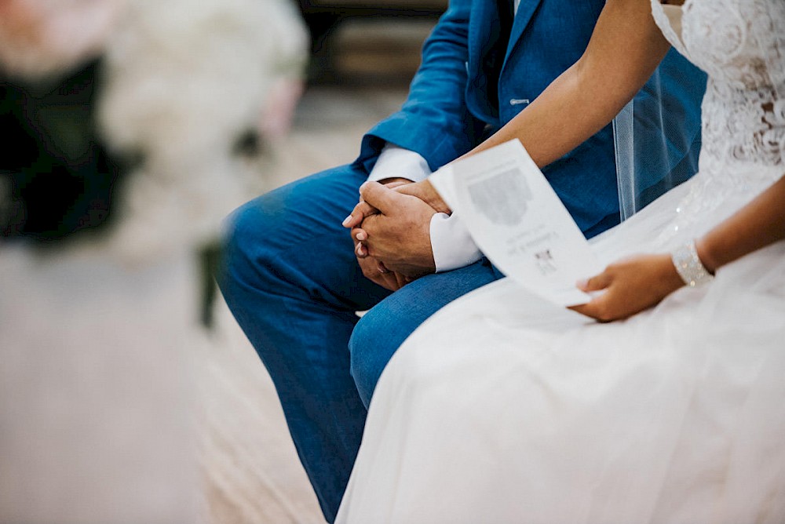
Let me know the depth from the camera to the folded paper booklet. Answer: 1.35m
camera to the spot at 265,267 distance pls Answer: 1.71m
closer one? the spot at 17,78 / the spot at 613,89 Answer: the spot at 17,78
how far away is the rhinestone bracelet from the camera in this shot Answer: 1.33m
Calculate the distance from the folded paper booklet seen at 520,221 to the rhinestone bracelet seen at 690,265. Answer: 0.19m
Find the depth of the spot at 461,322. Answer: 1.37m
